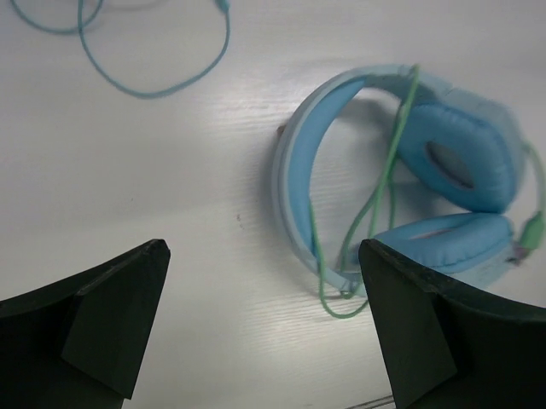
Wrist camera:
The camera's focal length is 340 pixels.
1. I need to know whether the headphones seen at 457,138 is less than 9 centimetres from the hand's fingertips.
nope
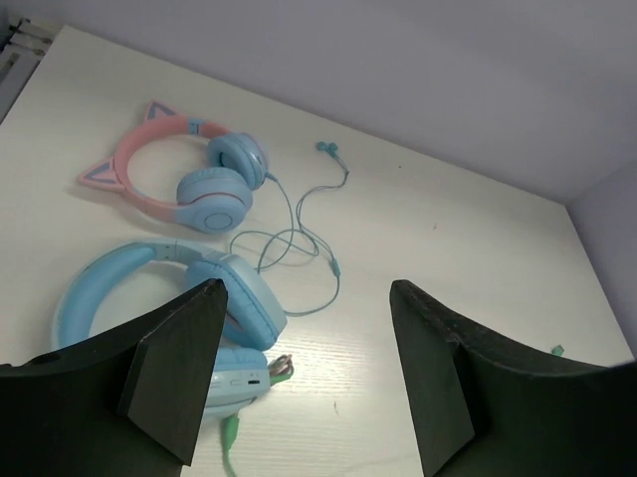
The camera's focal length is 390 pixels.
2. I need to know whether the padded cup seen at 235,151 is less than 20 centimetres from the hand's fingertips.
nope
